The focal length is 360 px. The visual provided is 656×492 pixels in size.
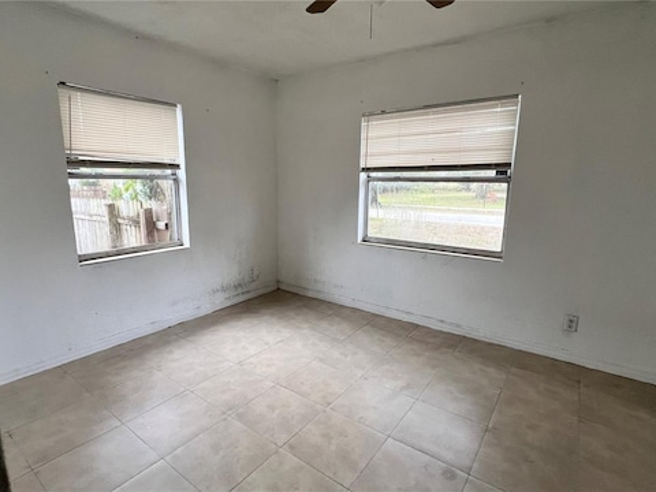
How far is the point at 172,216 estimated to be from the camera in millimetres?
3246

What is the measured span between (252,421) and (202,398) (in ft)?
1.33

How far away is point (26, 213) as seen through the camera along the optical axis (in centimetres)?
229

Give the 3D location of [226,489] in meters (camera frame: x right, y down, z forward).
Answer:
(-0.46, 1.10, 1.60)

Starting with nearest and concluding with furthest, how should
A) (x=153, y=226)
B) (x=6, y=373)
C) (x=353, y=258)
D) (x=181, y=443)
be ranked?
(x=181, y=443), (x=6, y=373), (x=153, y=226), (x=353, y=258)

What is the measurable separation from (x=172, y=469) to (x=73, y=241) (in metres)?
1.77

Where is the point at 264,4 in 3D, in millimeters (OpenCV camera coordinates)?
(-414, -1552, 2287)

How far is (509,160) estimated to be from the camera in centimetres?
283

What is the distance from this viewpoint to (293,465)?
175cm

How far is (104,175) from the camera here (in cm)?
269

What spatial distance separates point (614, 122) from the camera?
7.94 ft

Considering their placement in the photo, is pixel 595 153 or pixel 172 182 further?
pixel 172 182

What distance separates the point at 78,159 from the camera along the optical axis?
2509 millimetres

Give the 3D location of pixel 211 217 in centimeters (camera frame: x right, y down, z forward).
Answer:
(-116, -27, 348)

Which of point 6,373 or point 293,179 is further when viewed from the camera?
point 293,179

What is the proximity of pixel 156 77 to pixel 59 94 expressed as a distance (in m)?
0.75

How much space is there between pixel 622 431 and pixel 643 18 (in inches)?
97.8

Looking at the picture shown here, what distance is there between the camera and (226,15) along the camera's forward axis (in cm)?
242

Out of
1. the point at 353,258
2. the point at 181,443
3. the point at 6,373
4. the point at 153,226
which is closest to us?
the point at 181,443

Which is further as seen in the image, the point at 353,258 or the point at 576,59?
the point at 353,258

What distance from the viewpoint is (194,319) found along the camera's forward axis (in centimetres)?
343

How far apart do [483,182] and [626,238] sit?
39.7 inches

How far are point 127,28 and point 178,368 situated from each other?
2.53 meters
